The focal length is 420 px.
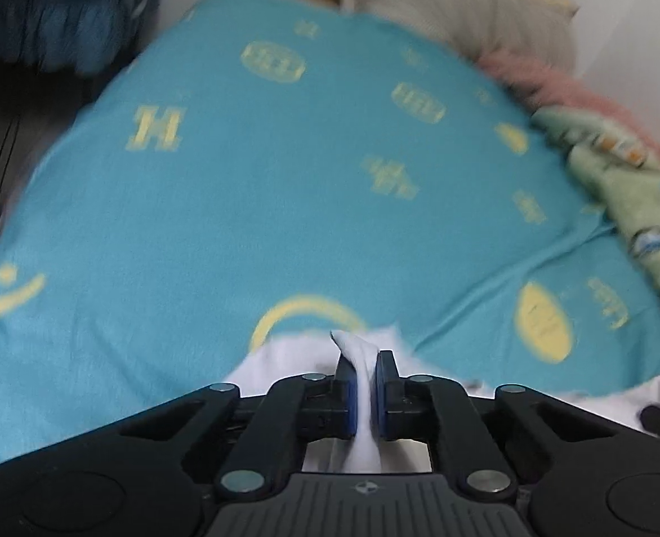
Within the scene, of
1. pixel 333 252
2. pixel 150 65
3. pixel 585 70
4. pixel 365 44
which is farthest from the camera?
pixel 585 70

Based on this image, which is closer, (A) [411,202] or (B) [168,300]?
(B) [168,300]

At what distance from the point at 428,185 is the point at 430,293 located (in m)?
0.140

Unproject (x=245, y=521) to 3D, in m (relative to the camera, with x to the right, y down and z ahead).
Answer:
(-0.013, 0.036, 0.052)

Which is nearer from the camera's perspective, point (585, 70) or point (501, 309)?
point (501, 309)

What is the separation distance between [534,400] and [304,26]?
63.2cm

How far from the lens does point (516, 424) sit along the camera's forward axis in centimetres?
7.7

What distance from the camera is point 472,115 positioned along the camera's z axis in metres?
0.581

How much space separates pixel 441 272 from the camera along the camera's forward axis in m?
0.284

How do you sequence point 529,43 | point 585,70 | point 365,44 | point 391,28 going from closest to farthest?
point 365,44
point 391,28
point 529,43
point 585,70

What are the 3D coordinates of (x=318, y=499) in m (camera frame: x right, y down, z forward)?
(-0.002, 0.035, 0.057)

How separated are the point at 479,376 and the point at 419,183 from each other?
0.628ft

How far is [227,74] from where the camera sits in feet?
1.218

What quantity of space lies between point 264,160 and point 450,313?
0.166 m

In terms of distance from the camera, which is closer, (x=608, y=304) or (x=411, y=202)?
(x=411, y=202)

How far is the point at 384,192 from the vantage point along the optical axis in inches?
12.86

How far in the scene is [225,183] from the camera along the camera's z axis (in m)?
0.261

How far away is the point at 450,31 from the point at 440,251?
2.280 feet

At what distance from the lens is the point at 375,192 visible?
0.321 meters

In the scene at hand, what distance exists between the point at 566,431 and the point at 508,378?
17.6 cm

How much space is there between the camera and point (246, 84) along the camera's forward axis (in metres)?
0.368

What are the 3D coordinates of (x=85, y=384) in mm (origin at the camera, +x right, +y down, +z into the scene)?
(-99, 46, 144)

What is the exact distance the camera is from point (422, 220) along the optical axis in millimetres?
322
